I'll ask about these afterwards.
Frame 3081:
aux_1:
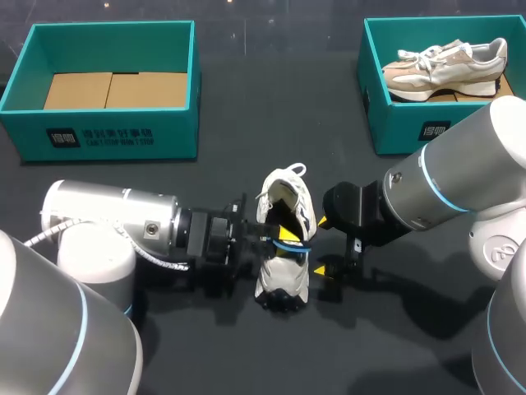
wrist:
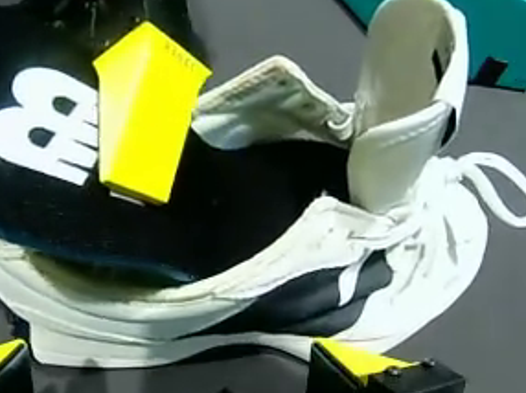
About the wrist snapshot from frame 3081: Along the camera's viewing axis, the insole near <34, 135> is 0.067 m out.
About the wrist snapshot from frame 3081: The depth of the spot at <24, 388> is 0.086 m.
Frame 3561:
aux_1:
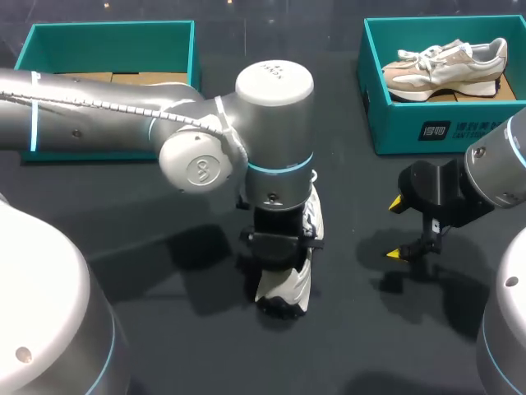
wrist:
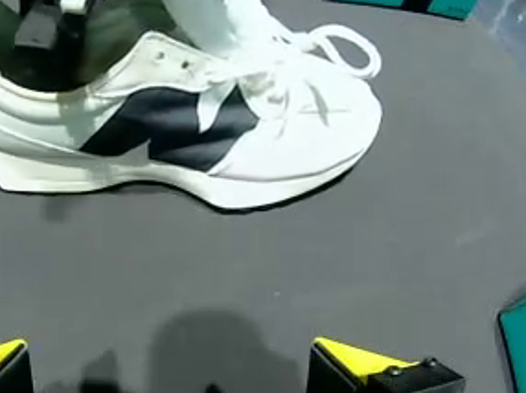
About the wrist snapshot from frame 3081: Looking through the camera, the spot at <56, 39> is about 0.080 m away.
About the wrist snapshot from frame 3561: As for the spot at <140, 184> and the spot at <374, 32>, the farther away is the spot at <374, 32>.
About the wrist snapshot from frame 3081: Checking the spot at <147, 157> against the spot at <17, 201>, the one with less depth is the spot at <17, 201>.
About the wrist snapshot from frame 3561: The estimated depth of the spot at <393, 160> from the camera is 0.334 m.
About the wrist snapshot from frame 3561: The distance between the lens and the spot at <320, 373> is 0.104 m.
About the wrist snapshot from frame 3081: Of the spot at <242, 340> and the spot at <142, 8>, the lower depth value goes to the spot at <142, 8>.
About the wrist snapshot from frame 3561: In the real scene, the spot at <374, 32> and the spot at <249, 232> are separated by 0.321 m, point to point.
